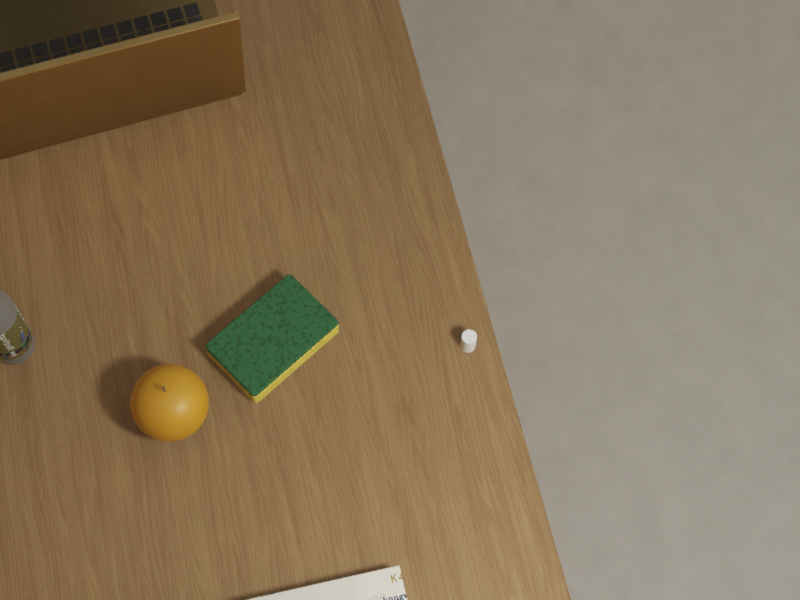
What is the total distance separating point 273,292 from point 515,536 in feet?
1.114

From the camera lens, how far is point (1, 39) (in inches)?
59.42

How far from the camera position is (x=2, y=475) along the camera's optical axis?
1324 mm

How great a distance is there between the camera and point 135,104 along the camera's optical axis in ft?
4.697

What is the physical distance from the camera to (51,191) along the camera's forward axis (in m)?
1.449

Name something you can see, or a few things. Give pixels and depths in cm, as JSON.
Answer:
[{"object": "cap", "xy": [468, 341], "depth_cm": 136.2}]

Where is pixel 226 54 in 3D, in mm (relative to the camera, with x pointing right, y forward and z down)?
(-175, 1382, -247)

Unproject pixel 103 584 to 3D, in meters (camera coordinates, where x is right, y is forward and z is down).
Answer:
(-0.277, 1.284, 0.266)

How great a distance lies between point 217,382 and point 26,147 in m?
0.334

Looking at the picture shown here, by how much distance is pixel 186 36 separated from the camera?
131.1 centimetres

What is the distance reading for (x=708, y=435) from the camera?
6.844 feet

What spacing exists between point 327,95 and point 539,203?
803 millimetres

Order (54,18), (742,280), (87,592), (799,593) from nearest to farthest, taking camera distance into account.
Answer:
(87,592)
(54,18)
(799,593)
(742,280)

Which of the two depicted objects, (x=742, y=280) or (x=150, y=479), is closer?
(x=150, y=479)

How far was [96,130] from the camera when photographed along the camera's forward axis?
1467 millimetres

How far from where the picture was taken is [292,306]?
4.501 ft

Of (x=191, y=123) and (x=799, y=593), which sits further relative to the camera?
(x=799, y=593)

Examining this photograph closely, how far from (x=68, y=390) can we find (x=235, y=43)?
0.382 metres
